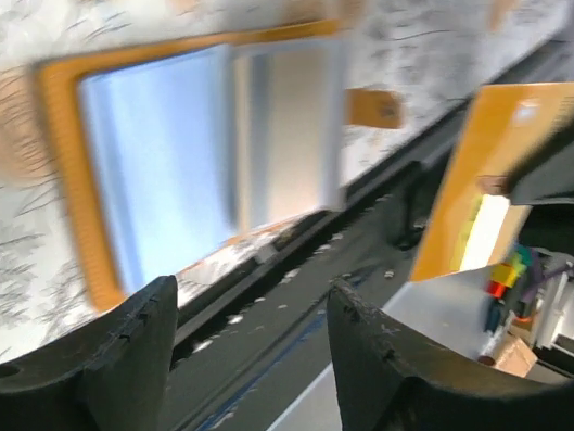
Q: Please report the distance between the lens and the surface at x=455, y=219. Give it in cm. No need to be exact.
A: 19 cm
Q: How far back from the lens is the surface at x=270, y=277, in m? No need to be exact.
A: 0.29 m
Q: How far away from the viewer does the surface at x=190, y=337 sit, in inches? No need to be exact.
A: 10 in
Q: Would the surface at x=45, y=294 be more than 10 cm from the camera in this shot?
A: yep
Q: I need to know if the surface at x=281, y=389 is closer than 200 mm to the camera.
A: nope
